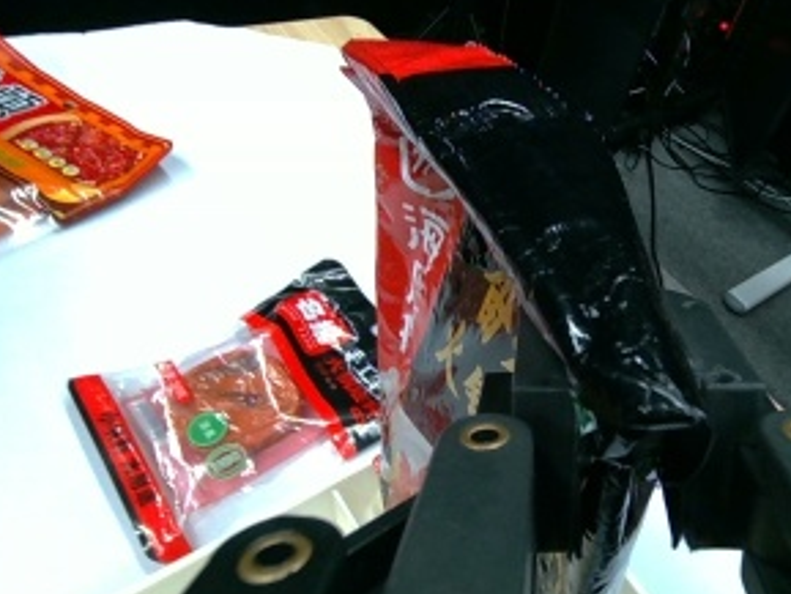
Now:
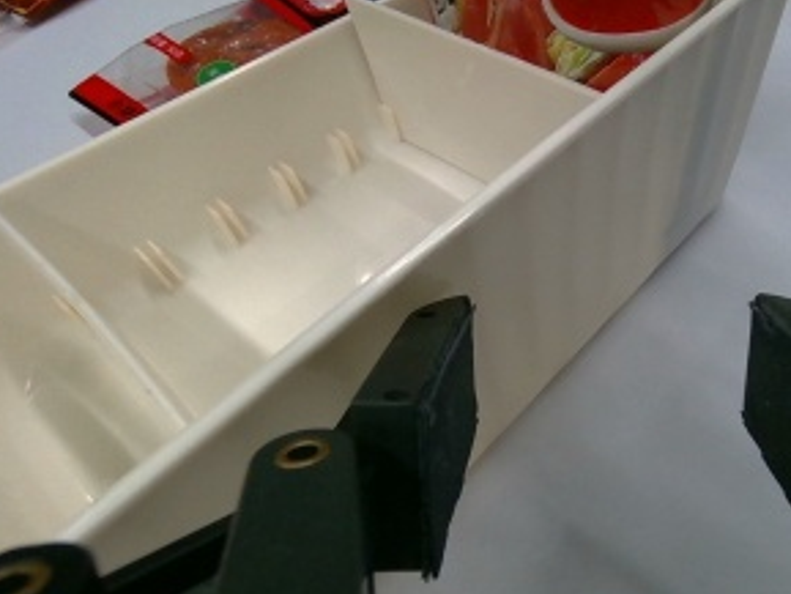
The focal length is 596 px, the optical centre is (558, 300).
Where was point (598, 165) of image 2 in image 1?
out of view
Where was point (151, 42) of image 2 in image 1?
[160, 369]
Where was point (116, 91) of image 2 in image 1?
[112, 404]
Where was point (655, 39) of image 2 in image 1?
out of view
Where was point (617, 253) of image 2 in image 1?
out of view
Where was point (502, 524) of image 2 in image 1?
out of view
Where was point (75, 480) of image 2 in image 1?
out of view
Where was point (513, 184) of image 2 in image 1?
out of view
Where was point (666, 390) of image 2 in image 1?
out of view
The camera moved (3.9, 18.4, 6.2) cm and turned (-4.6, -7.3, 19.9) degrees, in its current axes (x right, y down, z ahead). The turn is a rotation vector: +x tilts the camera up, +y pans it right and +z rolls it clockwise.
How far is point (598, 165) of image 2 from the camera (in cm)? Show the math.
Same point in image 1: out of view, so can't triangulate
Depth ≈ 11.6 cm
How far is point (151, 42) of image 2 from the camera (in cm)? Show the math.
Same point in image 1: (160, 369)
Lens distortion: small
Without the rotation = (160, 369) rotated by (4.6, 7.3, -19.9) degrees = (299, 427)
Parallax in y = 427 - 42 = 385 px
Pixels from centre = 427 - 300 = 127 px
Depth = (focal length × move down - pixels from centre × move ahead) / parallax = (596 × 18.4 - 127 × 6.2) / 385 = (10966.4 - 787.4) / 385 = 10179 / 385 = 26.4 cm
